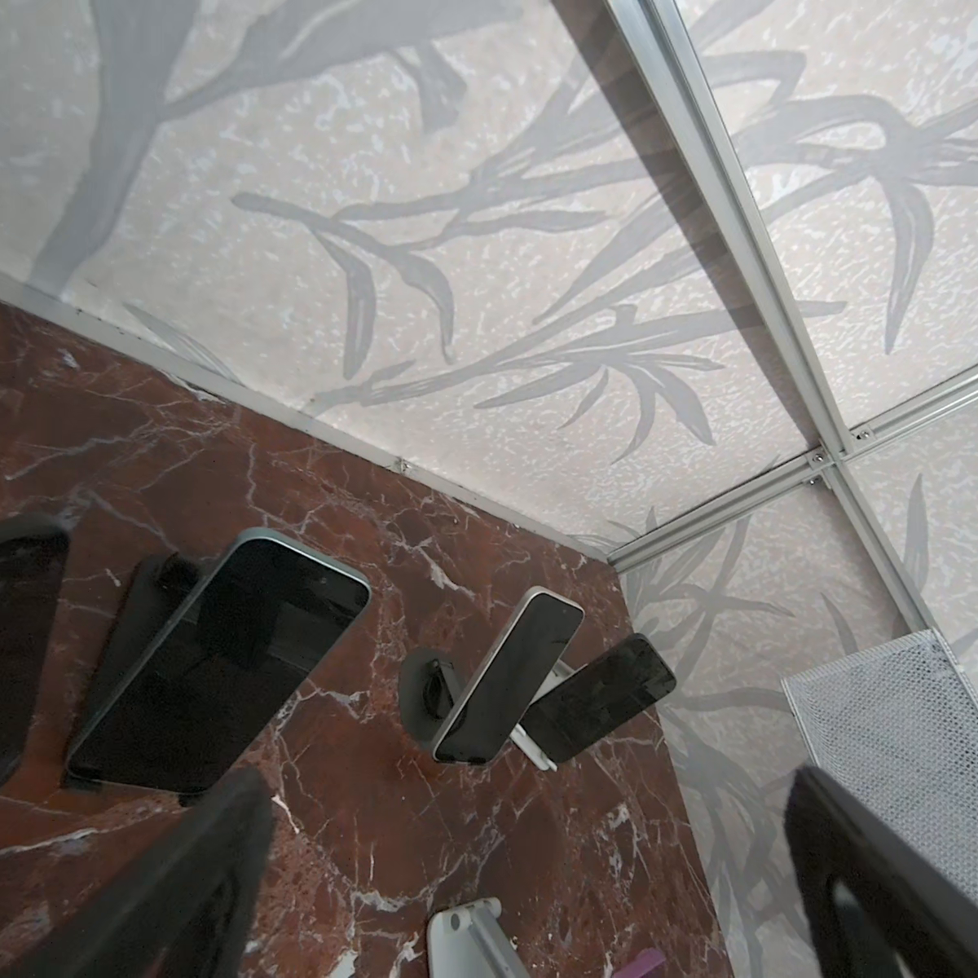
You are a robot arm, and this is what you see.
Question: A rangefinder aimed at the dark phone at 626,677 accidentally measured the black phone at 262,616 instead. Is the resulting reading for the dark phone at 626,677 too high or too low?
Answer: too low

Question: After releasing the dark phone at 626,677, which way in the camera image should the wrist move to get to the black phone at 262,616, right or left?
Answer: left

Question: Which way would a fan aimed from the dark phone at 626,677 at the black phone at 262,616 push the air, left or right as seen by the camera?
Answer: left

